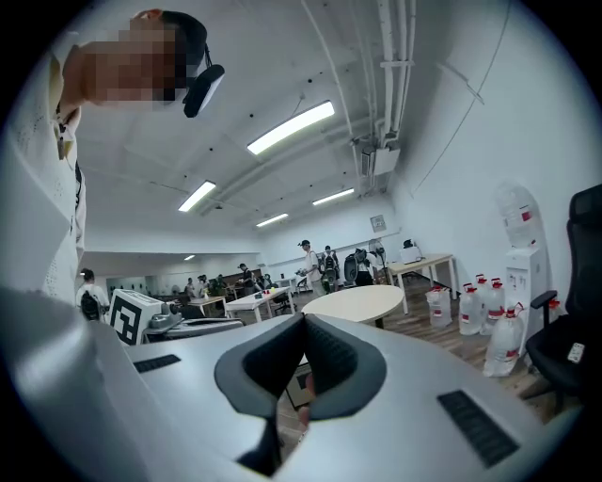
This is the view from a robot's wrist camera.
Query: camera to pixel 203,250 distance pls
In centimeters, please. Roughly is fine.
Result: 442 centimeters
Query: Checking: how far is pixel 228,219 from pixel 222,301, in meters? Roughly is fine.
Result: 3.45 meters
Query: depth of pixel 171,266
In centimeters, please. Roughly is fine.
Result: 617 centimeters
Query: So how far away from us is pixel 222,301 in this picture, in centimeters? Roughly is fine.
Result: 468 centimeters
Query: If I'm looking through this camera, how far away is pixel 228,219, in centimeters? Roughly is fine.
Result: 581 centimeters
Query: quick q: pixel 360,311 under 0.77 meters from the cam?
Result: no
